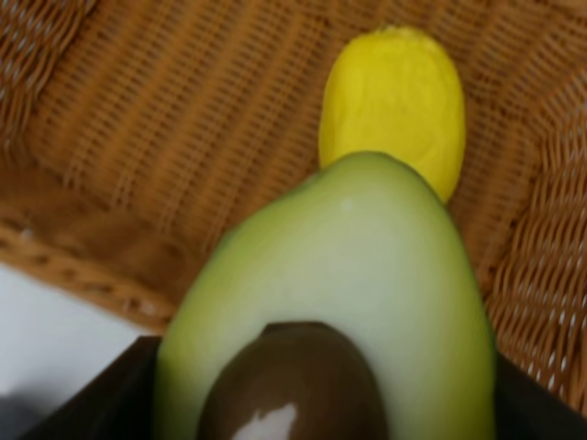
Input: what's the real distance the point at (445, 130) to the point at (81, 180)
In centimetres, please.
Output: Around 16.1 cm, point to point.
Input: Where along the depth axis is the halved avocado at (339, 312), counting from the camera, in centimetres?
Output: 9.4 cm.
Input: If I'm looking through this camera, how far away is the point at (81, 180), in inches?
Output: Its depth is about 10.0 in.
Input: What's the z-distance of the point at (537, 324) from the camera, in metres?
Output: Roughly 0.234 m.
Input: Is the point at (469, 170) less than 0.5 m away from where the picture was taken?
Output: Yes
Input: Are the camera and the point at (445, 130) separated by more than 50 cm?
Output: No
